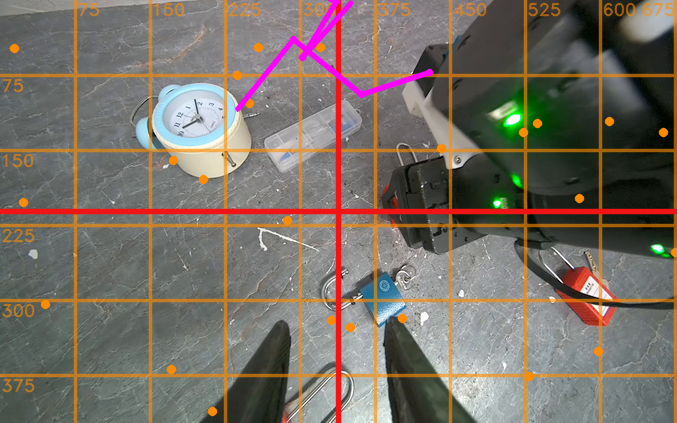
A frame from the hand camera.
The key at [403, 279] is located one hundred seventy-seven millimetres from the end effector's fingertips.
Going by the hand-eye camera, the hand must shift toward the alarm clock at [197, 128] up.
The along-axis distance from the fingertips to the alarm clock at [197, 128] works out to one hundred seventy-nine millimetres.
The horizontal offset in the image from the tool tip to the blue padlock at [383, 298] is forty-seven millimetres to the right.
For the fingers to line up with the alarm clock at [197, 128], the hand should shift one hundred thirty-five millimetres to the left.
